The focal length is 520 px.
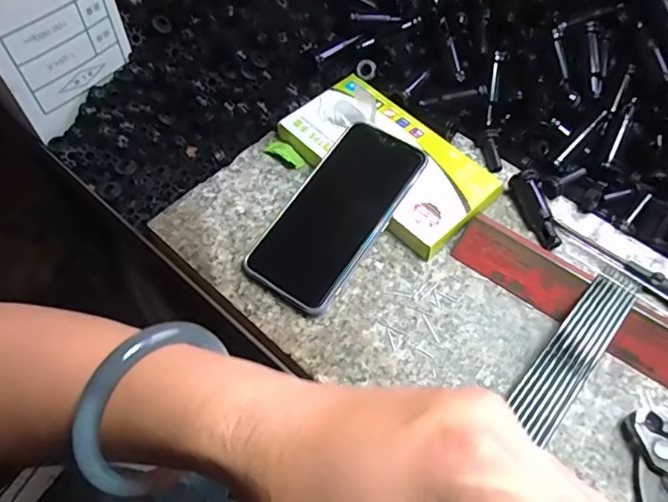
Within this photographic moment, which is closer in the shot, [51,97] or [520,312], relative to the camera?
[520,312]

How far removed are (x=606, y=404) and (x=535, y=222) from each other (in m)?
0.14

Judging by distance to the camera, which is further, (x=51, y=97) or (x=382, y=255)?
(x=51, y=97)

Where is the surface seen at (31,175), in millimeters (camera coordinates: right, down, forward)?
(-602, -150, 1026)

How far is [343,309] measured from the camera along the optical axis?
382 mm

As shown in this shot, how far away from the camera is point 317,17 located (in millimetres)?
500

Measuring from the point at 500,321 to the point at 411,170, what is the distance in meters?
0.13

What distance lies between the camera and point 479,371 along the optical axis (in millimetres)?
358

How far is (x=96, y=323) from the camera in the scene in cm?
23.1

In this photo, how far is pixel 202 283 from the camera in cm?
39.7

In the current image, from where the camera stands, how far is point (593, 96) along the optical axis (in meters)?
0.45

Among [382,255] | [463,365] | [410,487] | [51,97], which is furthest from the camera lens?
[51,97]

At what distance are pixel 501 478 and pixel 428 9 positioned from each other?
1.488 feet

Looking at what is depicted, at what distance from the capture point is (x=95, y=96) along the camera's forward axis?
0.48 meters

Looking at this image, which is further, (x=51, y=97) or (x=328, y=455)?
(x=51, y=97)

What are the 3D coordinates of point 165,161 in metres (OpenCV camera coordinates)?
(-0.156, -0.083, 0.478)

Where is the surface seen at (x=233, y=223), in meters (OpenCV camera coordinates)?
(-0.083, -0.022, 0.422)

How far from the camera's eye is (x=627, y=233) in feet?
1.39

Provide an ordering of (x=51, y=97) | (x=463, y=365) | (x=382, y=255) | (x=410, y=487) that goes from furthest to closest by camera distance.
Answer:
(x=51, y=97) > (x=382, y=255) > (x=463, y=365) > (x=410, y=487)

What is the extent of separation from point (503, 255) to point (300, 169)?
0.18 meters

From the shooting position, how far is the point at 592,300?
357mm

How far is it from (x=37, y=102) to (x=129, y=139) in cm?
8.0

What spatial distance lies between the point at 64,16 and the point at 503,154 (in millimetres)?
385
